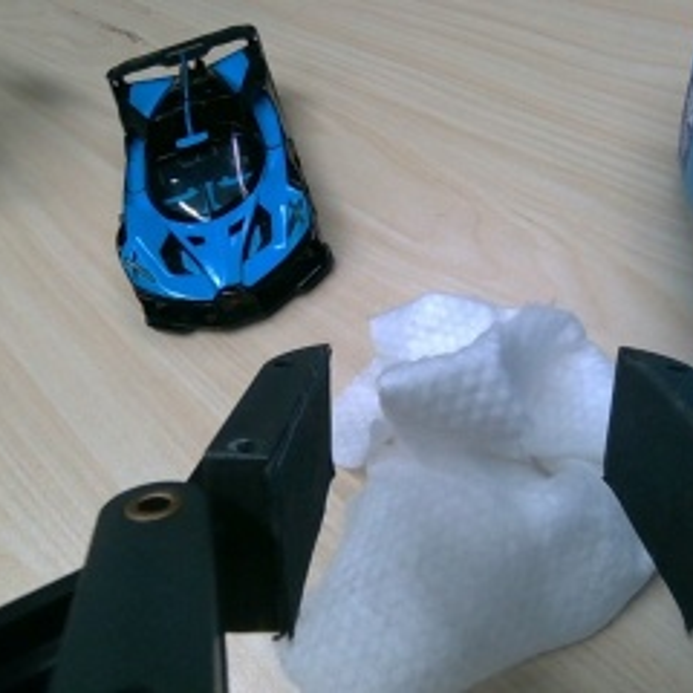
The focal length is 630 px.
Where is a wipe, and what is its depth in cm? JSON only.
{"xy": [489, 567], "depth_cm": 12.8}
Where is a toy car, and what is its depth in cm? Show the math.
Position in the image: (223, 252)
Endpoints: (125, 212), (295, 156)
Size in the image = sqrt((295 - 125)^2 + (212 - 156)^2) = 179 px
Physical size: about 6.3 cm
Depth = focal length * physical size / size in the image = 630 * 6.3 / 179 = 22.2 cm
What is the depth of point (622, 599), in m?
0.136
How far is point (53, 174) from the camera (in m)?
0.288
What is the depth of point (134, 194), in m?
0.226
